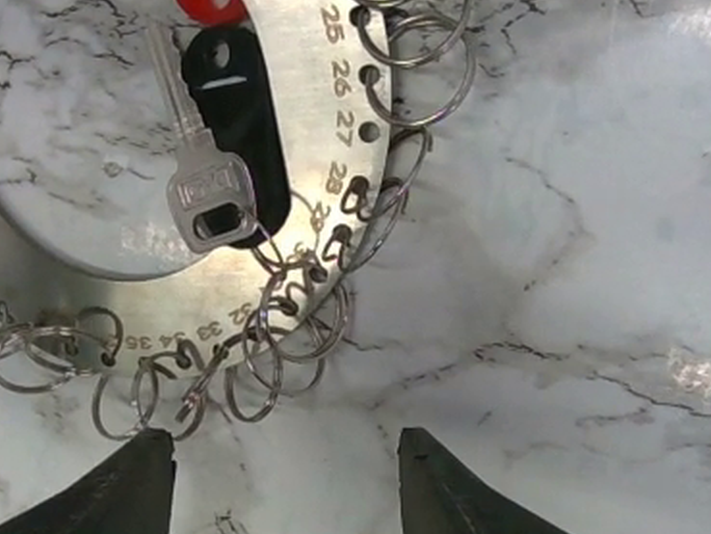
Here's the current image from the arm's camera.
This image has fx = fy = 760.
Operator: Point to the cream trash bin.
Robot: not in frame
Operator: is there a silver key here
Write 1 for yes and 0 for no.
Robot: 1
